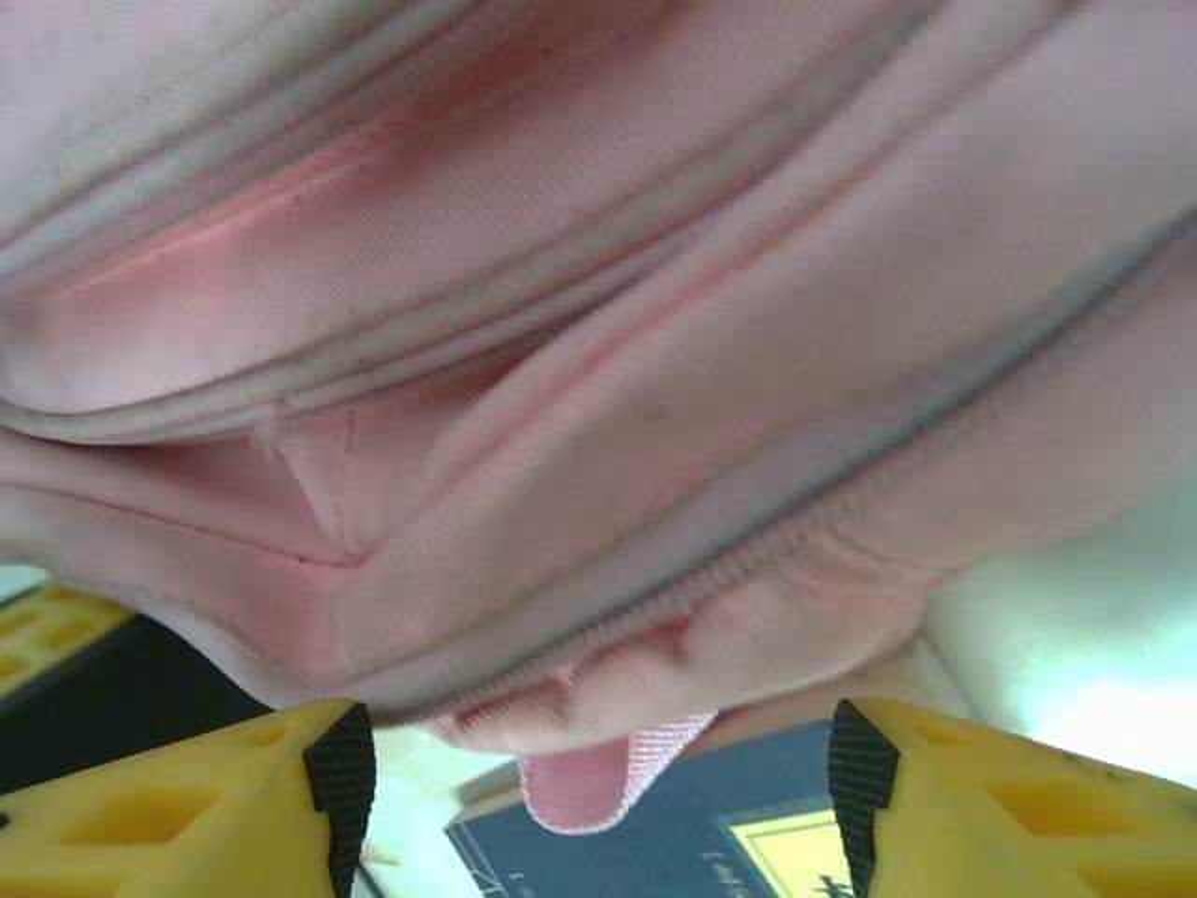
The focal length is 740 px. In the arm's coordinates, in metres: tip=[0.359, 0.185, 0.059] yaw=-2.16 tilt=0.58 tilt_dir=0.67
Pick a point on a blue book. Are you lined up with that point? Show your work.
Blue book: pixel (747, 833)
Where the gripper would land: (637, 699)
Offset right in the image ≈ 0.007 m
Offset up in the image ≈ -0.043 m
Image right, in the arm's axes = (cos(yaw), sin(yaw)) = (cos(-2.16), sin(-2.16)) = (-0.556, -0.831)
Image up, in the arm's axes = (-sin(yaw), cos(yaw)) = (0.831, -0.556)
Move = offset right × image right + offset up × image up = 0.007 × (-0.556, -0.831) + (-0.043) × (0.831, -0.556) = (-0.040, 0.018) m
New position = tip + move = (0.359, 0.185) + (-0.040, 0.018) = (0.319, 0.203) m
Distance to move = √((-0.040)² + 0.018²) = 0.044 m
Lined up (within 0.02 m)? 0.044 ≥ 0.02, so no
